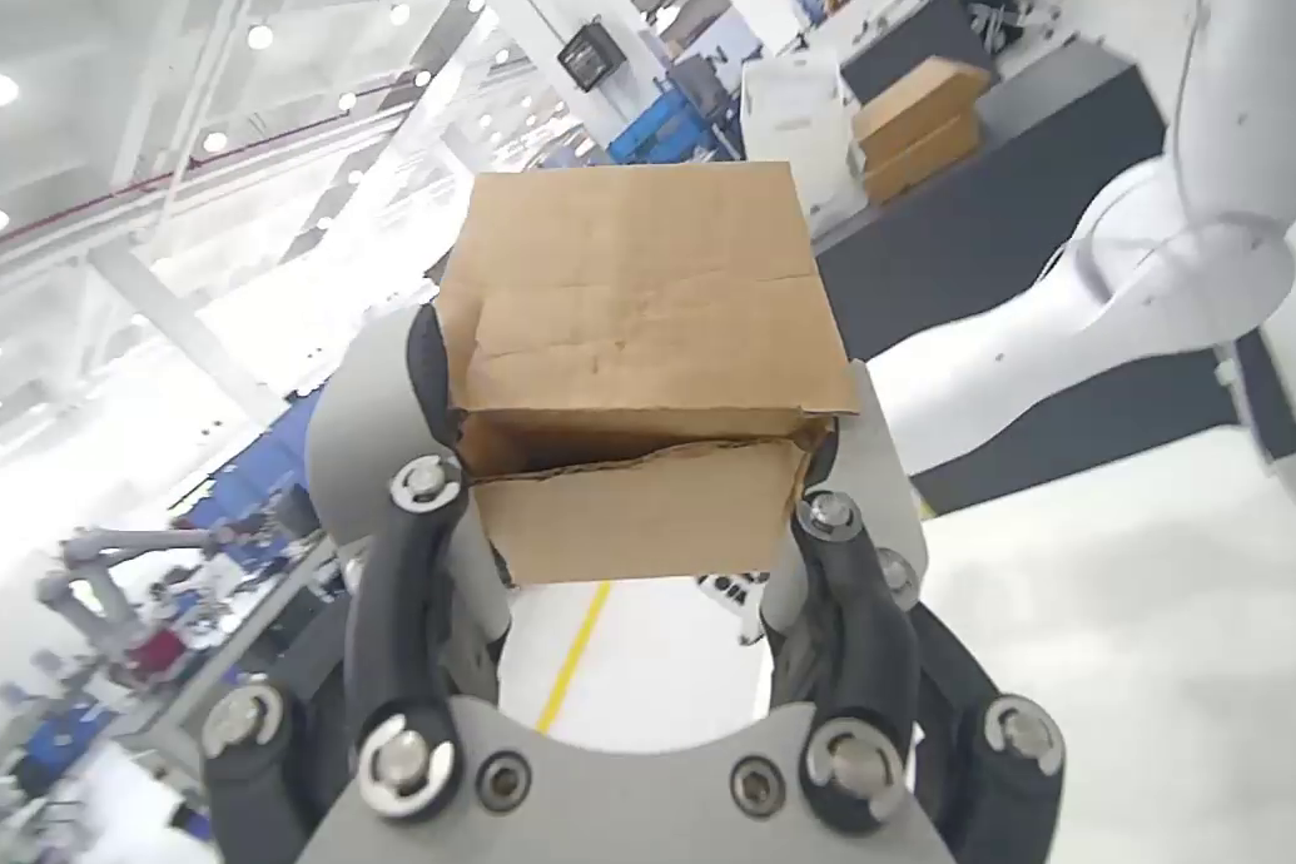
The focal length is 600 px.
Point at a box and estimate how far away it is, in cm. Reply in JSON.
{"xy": [646, 356], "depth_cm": 11.1}
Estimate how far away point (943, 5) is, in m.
3.51
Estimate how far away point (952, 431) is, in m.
0.50
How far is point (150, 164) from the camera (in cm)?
637.7
